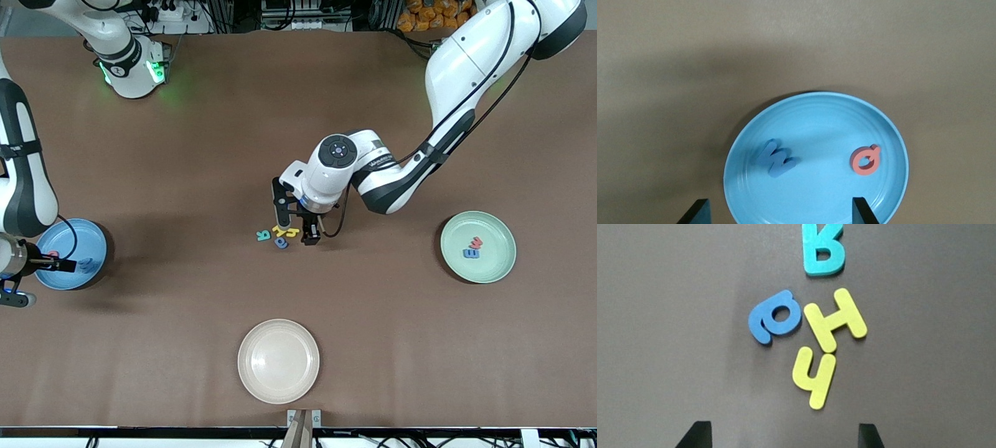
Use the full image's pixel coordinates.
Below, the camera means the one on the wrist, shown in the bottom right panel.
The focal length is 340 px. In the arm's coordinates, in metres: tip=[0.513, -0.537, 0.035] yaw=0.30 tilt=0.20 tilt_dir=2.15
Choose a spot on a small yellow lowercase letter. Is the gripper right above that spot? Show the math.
Small yellow lowercase letter: at (815, 378)
Going straight down, the gripper lands at: (792, 428)
Offset right in the image: about 0.015 m
Offset up in the image: about 0.030 m
Image right, in the arm's axes = (cos(yaw), sin(yaw)) = (cos(0.30), sin(0.30)) = (0.955, 0.296)
Image up, in the arm's axes = (-sin(yaw), cos(yaw)) = (-0.296, 0.955)
Move = offset right * image right + offset up * image up = 0.015 * (0.955, 0.296) + 0.030 * (-0.296, 0.955) = (0.005, 0.033) m
Goal = tip + move = (0.513, -0.537) + (0.005, 0.033) = (0.518, -0.504) m
Length of the move = sqrt(0.005^2 + 0.033^2) = 0.033 m
Lined up (within 0.02 m)? 0.033 >= 0.02, so no
